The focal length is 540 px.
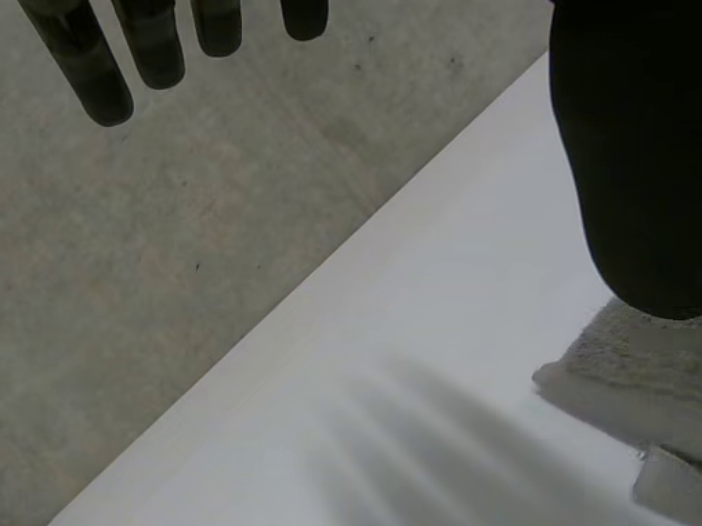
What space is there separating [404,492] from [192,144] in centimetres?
46.6

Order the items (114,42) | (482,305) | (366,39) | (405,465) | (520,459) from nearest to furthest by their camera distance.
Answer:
1. (520,459)
2. (405,465)
3. (482,305)
4. (114,42)
5. (366,39)

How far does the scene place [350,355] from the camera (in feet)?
1.39

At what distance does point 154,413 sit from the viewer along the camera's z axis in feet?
2.05

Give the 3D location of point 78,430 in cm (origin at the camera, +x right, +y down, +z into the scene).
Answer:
(-30.8, 18.9, 59.9)

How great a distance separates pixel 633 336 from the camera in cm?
25.4

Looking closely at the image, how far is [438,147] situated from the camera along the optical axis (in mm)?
716

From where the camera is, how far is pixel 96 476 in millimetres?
610

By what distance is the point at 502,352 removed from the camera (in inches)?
12.02

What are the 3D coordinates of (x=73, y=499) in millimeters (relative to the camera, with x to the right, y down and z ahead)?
(-315, 269, 604)

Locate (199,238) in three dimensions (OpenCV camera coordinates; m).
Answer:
(-0.176, -0.029, 0.623)

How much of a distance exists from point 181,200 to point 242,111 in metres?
0.13

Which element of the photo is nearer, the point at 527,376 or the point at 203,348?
the point at 527,376

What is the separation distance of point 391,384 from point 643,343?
154 mm

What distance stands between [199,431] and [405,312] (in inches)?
9.26

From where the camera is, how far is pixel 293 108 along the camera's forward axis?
645 mm

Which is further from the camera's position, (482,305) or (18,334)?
(18,334)

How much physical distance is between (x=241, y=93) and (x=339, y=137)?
130mm

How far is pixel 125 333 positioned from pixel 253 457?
288 mm

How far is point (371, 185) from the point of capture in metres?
0.69

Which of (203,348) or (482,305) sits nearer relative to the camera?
(482,305)

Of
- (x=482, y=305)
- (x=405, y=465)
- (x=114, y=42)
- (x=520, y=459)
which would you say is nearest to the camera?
(x=520, y=459)

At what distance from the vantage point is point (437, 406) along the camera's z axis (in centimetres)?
30.6
